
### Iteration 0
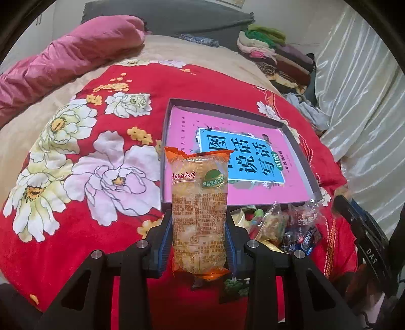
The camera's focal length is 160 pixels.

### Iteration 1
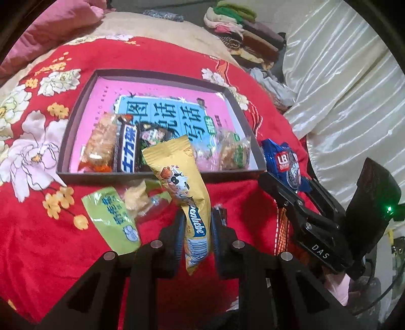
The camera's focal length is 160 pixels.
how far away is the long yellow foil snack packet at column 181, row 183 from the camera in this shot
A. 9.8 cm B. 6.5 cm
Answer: A. 9.8 cm
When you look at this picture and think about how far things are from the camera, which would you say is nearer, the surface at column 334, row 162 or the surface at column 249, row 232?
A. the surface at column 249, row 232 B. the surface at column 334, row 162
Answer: A. the surface at column 249, row 232
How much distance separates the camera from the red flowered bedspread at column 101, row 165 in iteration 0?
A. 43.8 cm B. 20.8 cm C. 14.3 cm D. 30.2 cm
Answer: B. 20.8 cm
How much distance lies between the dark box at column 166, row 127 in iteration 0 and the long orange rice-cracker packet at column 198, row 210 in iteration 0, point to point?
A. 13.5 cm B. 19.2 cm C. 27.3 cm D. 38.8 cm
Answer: B. 19.2 cm
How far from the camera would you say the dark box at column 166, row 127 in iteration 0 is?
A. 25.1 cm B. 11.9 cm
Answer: A. 25.1 cm
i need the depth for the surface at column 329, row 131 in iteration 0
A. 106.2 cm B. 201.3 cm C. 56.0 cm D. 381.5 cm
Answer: A. 106.2 cm
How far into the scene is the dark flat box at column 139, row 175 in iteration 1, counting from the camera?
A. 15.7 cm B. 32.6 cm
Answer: A. 15.7 cm
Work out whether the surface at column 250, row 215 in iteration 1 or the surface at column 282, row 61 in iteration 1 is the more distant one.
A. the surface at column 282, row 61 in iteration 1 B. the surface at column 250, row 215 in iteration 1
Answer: A. the surface at column 282, row 61 in iteration 1
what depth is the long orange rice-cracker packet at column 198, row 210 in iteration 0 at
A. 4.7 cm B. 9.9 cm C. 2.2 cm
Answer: B. 9.9 cm
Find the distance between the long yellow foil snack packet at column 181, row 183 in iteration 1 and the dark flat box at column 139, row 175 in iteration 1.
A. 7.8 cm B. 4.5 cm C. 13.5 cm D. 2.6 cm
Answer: A. 7.8 cm
